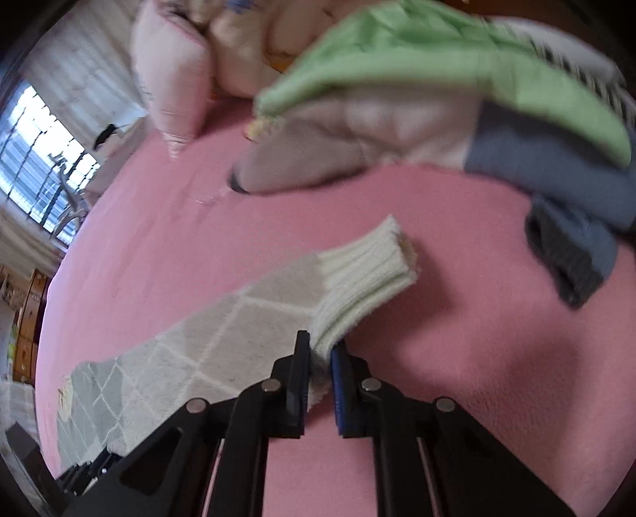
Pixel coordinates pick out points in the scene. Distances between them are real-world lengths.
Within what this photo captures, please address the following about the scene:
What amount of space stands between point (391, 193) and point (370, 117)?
8.0 cm

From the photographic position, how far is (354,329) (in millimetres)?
154

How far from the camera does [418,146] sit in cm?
20.1

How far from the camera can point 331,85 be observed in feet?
0.586

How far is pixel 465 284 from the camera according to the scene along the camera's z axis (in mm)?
140

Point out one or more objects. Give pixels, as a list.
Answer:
- pale pink pillow (171, 80)
- ribbed cuff (370, 275)

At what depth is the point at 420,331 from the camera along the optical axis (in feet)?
0.451

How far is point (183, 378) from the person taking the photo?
174 mm

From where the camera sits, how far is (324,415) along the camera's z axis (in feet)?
0.436

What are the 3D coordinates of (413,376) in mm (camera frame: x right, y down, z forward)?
(56, 61, 126)

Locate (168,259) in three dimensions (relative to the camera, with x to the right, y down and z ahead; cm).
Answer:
(-19.7, -1.8, 27.4)

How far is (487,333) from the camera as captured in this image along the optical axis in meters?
0.119

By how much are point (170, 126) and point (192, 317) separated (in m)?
0.474

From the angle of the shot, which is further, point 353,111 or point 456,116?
point 353,111

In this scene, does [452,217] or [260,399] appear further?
[452,217]

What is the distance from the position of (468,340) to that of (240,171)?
288mm

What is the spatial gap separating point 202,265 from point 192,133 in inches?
16.20

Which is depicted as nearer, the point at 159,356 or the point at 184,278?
the point at 159,356
